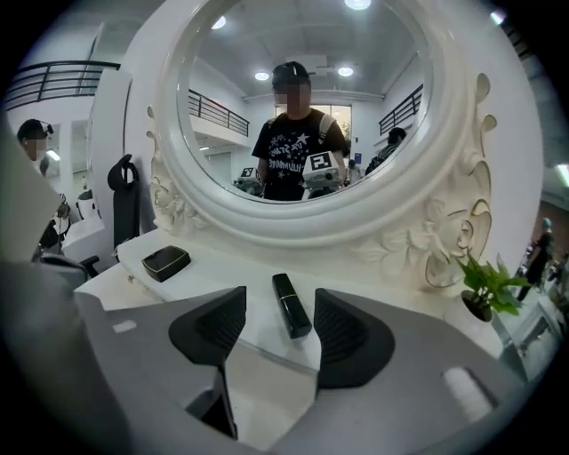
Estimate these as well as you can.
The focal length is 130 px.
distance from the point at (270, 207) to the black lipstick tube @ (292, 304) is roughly 11 cm
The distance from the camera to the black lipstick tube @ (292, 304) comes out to 12 cm.
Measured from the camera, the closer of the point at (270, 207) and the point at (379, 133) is the point at (270, 207).
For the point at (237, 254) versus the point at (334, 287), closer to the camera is the point at (334, 287).
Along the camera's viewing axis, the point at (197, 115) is 300 cm out.
